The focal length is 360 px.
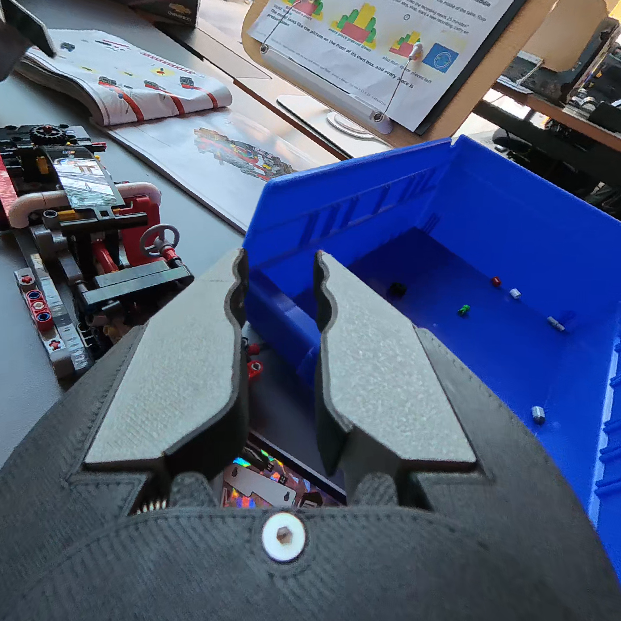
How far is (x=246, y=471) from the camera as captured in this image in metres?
0.182

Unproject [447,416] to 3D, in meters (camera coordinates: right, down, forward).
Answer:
(0.027, 0.021, 0.076)

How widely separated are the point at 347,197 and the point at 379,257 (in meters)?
0.119

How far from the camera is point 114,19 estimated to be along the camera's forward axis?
22.46 inches

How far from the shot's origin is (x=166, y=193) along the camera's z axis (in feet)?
1.005

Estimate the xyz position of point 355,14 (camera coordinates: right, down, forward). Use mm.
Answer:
(53, -366, 426)

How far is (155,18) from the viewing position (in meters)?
0.651

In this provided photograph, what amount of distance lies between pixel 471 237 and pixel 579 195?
214.6cm

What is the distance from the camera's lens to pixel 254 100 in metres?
0.525

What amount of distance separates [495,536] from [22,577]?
67 mm

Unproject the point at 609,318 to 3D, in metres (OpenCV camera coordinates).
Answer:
(0.253, 0.004, 0.334)

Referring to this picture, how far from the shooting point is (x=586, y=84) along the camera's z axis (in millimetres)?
2273

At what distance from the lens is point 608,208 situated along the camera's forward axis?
1.455 m

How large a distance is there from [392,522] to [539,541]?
23 mm

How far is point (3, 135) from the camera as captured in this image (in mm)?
213

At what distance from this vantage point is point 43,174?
0.709 feet
